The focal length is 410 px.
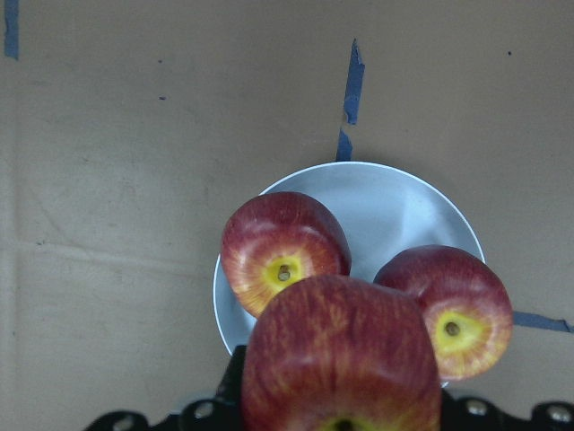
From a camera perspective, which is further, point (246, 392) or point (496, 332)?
point (496, 332)

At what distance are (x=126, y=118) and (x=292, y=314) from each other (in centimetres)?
22.0

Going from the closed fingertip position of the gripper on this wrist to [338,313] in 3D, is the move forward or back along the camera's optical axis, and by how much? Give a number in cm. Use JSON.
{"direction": "back", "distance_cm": 4.2}

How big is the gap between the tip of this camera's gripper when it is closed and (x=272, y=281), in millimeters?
73

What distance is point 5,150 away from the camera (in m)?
0.295

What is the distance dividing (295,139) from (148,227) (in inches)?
4.84

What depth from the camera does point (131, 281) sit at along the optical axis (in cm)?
30.6

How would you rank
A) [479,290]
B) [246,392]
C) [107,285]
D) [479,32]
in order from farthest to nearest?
1. [107,285]
2. [479,32]
3. [479,290]
4. [246,392]

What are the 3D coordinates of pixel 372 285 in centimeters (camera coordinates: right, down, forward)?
(2.6, 2.3, 13.4)

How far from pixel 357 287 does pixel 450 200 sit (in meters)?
0.177

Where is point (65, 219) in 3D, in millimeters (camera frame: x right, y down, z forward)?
(-165, 5, 301)

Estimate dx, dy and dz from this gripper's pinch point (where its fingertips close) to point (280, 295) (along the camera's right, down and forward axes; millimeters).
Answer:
(-15, -33, -27)

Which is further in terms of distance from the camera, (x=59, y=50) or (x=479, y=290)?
(x=59, y=50)

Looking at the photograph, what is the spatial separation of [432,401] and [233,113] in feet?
0.721

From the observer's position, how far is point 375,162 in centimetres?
27.9

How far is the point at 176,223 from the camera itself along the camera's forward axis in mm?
296

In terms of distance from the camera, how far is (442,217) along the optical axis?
274 mm

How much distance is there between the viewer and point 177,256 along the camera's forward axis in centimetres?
30.0

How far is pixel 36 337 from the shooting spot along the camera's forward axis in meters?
0.321

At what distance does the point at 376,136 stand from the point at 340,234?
8.1 cm

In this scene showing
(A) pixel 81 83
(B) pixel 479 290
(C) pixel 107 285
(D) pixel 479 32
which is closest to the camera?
(B) pixel 479 290

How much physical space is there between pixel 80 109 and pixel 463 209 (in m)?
0.271

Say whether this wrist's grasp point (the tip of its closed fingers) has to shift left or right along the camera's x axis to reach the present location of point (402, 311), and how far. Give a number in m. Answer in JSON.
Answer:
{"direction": "right", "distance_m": 0.022}

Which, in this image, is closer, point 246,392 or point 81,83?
point 246,392

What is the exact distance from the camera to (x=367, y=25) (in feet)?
0.864

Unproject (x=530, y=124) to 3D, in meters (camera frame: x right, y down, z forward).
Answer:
(0.154, -0.057, 0.268)

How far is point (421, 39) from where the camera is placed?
10.35 inches
